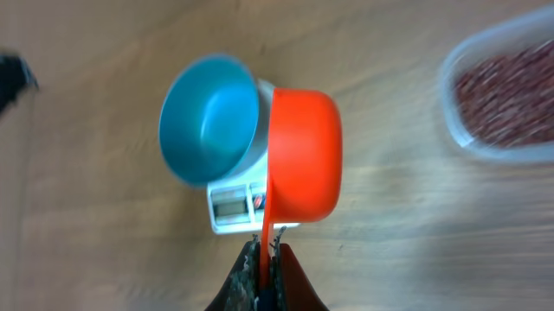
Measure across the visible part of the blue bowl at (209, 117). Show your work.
Physical size ≈ 16.8 cm
Edge pixels: (188, 182), (230, 56)
Size in pixels = √((230 − 188)² + (182 − 56)²) = 133 px
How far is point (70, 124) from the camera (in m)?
0.725
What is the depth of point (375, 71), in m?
0.362
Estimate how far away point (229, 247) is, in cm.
43.2
